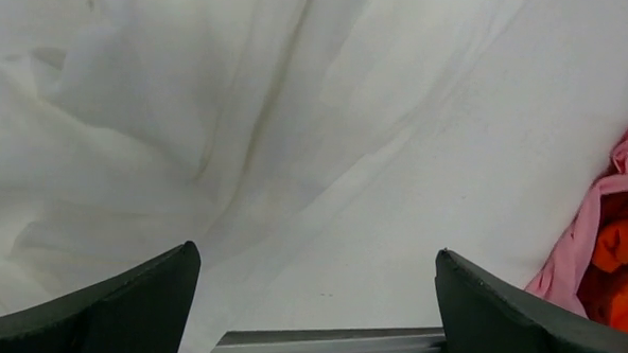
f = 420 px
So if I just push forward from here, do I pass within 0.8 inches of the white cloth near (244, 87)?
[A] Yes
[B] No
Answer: [B]
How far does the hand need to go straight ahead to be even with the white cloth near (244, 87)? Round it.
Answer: 4 inches
